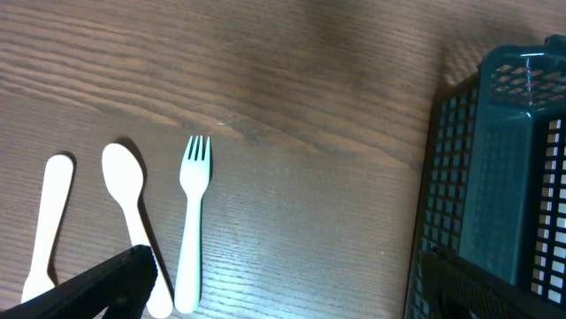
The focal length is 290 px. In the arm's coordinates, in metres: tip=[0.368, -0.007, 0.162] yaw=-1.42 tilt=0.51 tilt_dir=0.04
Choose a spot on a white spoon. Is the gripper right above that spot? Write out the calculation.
White spoon: at (122, 173)
Going straight down, the gripper lands at: (272, 206)
Error right in the picture ≈ -0.134 m
Error up in the picture ≈ 0.029 m
Picture right, in the arm's axes = (cos(yaw), sin(yaw)) = (cos(-1.42), sin(-1.42)) = (0.150, -0.989)
Picture up, in the arm's axes = (-sin(yaw), cos(yaw)) = (0.989, 0.150)
Move = error right * picture right + error up * picture up = -0.134 * (0.150, -0.989) + 0.029 * (0.989, 0.150) = (0.009, 0.137) m
Target = tip + move = (0.368, -0.007) + (0.009, 0.137) = (0.377, 0.130) m
Distance to move = sqrt(0.009^2 + 0.137^2) = 0.137 m
Lined up (within 0.02 m)? 0.137 >= 0.02, so no
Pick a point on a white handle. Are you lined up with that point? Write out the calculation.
White handle: at (187, 283)
Going straight down, the gripper lands at: (272, 206)
Error right in the picture ≈ -0.075 m
Error up in the picture ≈ -0.069 m
Picture right, in the arm's axes = (cos(yaw), sin(yaw)) = (cos(-1.42), sin(-1.42)) = (0.150, -0.989)
Picture up, in the arm's axes = (-sin(yaw), cos(yaw)) = (0.989, 0.150)
Move = error right * picture right + error up * picture up = -0.075 * (0.150, -0.989) + (-0.069) * (0.989, 0.150) = (-0.079, 0.064) m
Target = tip + move = (0.368, -0.007) + (-0.079, 0.064) = (0.289, 0.057) m
Distance to move = sqrt((-0.079)^2 + 0.064^2) = 0.102 m
Lined up (within 0.02 m)? 0.102 >= 0.02, so no
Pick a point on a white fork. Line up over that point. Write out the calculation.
White fork: at (195, 164)
Going straight down, the gripper lands at: (272, 206)
Error right in the picture ≈ -0.069 m
Error up in the picture ≈ 0.038 m
Picture right, in the arm's axes = (cos(yaw), sin(yaw)) = (cos(-1.42), sin(-1.42)) = (0.150, -0.989)
Picture up, in the arm's axes = (-sin(yaw), cos(yaw)) = (0.989, 0.150)
Move = error right * picture right + error up * picture up = -0.069 * (0.150, -0.989) + 0.038 * (0.989, 0.150) = (0.027, 0.074) m
Target = tip + move = (0.368, -0.007) + (0.027, 0.074) = (0.395, 0.067) m
Distance to move = sqrt(0.027^2 + 0.074^2) = 0.079 m
Lined up to begin with (within 0.02 m)? 0.079 >= 0.02, so no
